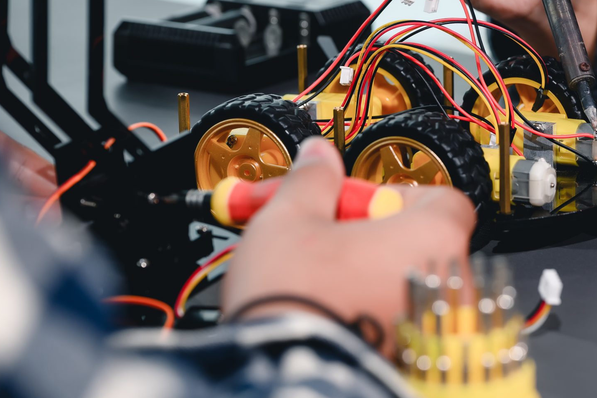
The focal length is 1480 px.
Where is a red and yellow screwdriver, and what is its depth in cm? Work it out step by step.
Pixel: (258, 194)
Endpoints: (151, 201), (402, 201)
Size in pixels = 402 - 151 = 251 px
Physical size ≈ 10.0 cm
Distance from the camera = focal length × physical size / size in pixels = 1480 × 10.0 / 251 = 59.0 cm
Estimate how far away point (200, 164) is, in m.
0.702
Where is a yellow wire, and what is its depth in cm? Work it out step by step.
Pixel: (468, 80)
Endpoints: (355, 63), (546, 80)
Size in pixels = √((546 - 355)² + (80 - 63)²) = 192 px
Physical size ≈ 9.3 cm
Distance from the camera = focal length × physical size / size in pixels = 1480 × 9.3 / 192 = 71.7 cm
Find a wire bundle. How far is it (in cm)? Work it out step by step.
Pixel: (401, 41)
Endpoints: (334, 58), (591, 135)
Size in pixels = √((591 - 334)² + (135 - 58)²) = 268 px
Physical size ≈ 13.3 cm
Distance from the camera = focal length × physical size / size in pixels = 1480 × 13.3 / 268 = 73.4 cm
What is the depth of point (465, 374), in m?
0.506
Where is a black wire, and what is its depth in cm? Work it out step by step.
Pixel: (514, 110)
Endpoints: (404, 39), (591, 163)
Size in pixels = √((591 - 404)² + (163 - 39)²) = 224 px
Physical size ≈ 11.4 cm
Distance from the camera = focal length × physical size / size in pixels = 1480 × 11.4 / 224 = 75.3 cm
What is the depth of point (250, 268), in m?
0.525
